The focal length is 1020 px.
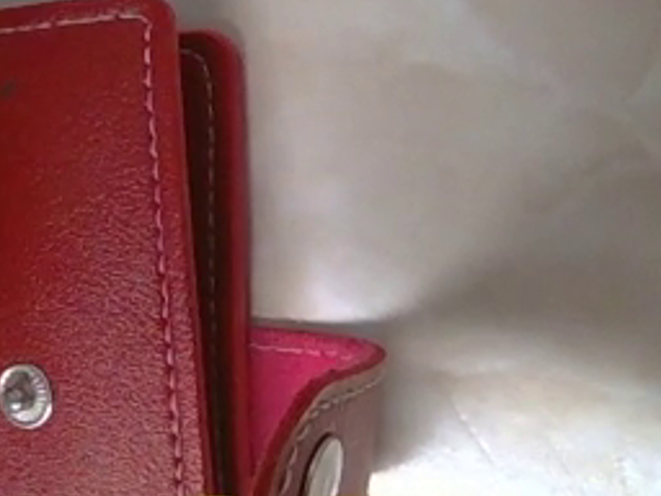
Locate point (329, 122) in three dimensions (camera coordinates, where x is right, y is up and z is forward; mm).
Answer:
(0, 16, 132)

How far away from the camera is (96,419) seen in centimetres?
13.3

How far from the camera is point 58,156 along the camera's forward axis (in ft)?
0.417

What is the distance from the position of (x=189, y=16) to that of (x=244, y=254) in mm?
33

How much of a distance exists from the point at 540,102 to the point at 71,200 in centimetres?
5.9

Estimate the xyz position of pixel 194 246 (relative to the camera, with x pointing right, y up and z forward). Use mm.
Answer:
(-18, 0, 135)

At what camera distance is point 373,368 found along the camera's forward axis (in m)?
0.128

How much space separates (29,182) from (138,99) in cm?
2.0

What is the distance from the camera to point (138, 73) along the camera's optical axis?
121mm

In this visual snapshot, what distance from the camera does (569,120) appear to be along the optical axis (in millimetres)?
121

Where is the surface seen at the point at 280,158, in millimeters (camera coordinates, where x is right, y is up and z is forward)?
(-7, 12, 135)

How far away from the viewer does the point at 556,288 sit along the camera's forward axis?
0.410ft

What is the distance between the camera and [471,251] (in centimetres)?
12.8

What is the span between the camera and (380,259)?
0.436 feet

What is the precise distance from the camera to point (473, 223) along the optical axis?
0.418 feet

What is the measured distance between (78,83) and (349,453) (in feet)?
0.184

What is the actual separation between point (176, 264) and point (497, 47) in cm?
4.7

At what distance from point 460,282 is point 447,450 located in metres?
0.022
